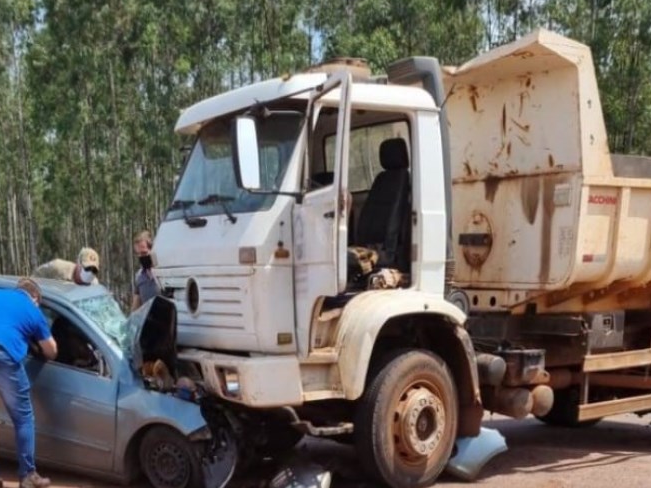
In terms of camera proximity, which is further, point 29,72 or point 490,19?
point 29,72

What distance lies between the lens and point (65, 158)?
3636cm

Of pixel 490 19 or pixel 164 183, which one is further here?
pixel 164 183

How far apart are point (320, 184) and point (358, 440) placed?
176 cm

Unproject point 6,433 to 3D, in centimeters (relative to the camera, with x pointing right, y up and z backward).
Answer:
(-241, -143, -648)

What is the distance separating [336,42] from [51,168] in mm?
17276

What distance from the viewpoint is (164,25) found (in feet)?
101

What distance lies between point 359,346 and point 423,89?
203cm

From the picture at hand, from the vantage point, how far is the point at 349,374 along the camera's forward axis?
560 centimetres

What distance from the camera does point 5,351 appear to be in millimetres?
6094

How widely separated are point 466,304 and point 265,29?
25.6m

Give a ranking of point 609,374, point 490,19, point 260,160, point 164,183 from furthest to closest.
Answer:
point 164,183
point 490,19
point 609,374
point 260,160

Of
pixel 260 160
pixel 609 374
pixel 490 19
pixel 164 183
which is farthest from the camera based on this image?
pixel 164 183

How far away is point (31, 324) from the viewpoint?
6.22 meters

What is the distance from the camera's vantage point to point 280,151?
5.71m

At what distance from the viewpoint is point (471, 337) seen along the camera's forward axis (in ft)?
22.8

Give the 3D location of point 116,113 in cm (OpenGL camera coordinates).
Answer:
(-804, 502, -3303)

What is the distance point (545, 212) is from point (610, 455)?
2445 millimetres

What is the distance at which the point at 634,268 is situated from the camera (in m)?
7.04

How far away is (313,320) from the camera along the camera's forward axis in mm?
5595

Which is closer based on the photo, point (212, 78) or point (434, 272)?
point (434, 272)

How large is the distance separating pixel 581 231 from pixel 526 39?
5.10 feet

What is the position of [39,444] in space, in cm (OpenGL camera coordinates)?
(-215, -151, -644)
